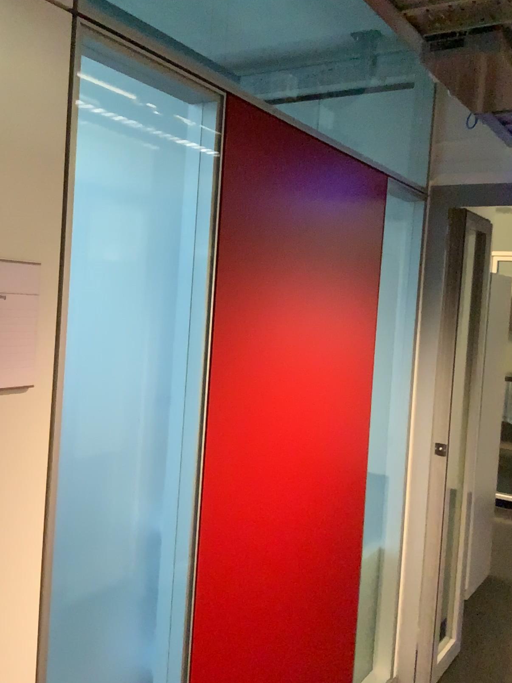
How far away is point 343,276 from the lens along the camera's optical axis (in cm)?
222

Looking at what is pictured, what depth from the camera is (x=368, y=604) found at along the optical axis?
111 inches

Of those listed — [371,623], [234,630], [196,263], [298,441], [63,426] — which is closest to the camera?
[63,426]

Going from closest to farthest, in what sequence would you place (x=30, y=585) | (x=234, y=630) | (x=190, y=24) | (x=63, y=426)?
(x=30, y=585)
(x=63, y=426)
(x=234, y=630)
(x=190, y=24)

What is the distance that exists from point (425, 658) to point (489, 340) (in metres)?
1.78

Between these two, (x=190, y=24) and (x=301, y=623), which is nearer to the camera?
(x=301, y=623)

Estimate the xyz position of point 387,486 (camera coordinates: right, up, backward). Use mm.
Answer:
(562, -618, -2955)

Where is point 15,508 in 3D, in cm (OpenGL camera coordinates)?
(-41, -28, -116)

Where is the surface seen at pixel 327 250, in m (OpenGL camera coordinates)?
(0.22, 0.28, -2.09)

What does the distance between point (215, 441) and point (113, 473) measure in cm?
29

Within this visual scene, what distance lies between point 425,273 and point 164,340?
1.60m

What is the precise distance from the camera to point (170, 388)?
1610 mm

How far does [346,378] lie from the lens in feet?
7.60

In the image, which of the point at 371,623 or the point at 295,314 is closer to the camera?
the point at 295,314

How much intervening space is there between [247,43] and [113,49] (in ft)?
7.59

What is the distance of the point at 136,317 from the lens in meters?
1.54

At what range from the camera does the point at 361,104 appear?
2.98m

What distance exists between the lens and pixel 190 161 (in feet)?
5.19

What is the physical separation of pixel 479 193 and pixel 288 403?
4.61ft

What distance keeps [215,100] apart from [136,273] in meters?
0.45

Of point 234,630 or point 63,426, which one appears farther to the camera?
point 234,630

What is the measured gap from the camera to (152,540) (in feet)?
5.42

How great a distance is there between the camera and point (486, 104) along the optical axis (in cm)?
182
